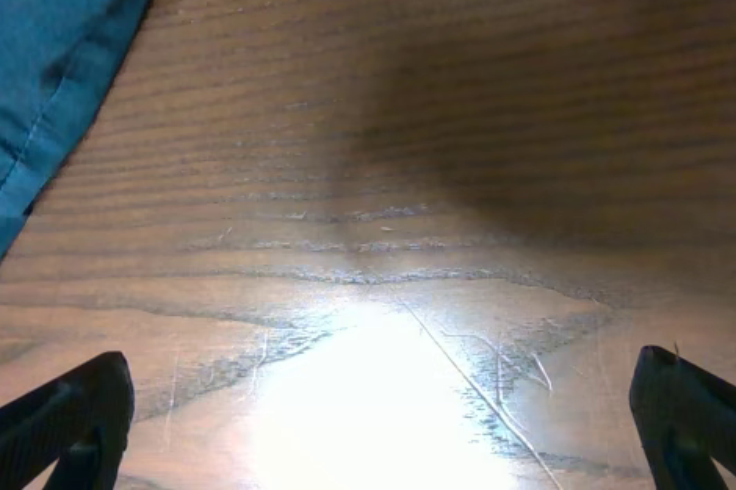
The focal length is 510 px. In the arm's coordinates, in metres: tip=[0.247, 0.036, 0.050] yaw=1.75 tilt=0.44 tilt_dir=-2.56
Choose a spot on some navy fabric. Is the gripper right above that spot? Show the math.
Navy fabric: pixel (14, 2)
Going straight down, the gripper lands at: (414, 313)
Offset right in the picture ≈ -0.139 m
Offset up in the picture ≈ 0.102 m
Picture right, in the arm's axes = (cos(yaw), sin(yaw)) = (cos(1.75), sin(1.75)) = (-0.178, 0.984)
Picture up, in the arm's axes = (-sin(yaw), cos(yaw)) = (-0.984, -0.178)
Move = offset right × picture right + offset up × picture up = -0.139 × (-0.178, 0.984) + 0.102 × (-0.984, -0.178) = (-0.076, -0.155) m
Goal = tip + move = (0.247, 0.036) + (-0.076, -0.155) = (0.171, -0.119) m
Length of the move = √((-0.076)² + (-0.155)²) = 0.173 m
Lined up (within 0.02 m)? 0.173 ≥ 0.02, so no
